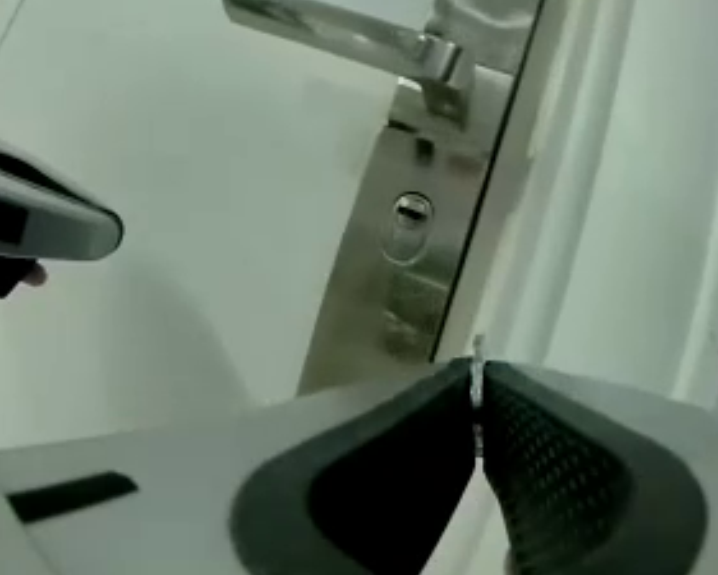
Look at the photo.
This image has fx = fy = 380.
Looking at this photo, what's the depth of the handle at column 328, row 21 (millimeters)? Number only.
150
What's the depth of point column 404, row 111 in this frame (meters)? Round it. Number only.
0.20
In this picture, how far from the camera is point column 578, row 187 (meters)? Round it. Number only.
0.16
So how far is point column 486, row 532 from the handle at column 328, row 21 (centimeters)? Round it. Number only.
26
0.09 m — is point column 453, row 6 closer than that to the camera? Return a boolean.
False
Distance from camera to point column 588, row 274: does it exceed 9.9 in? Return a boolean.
False
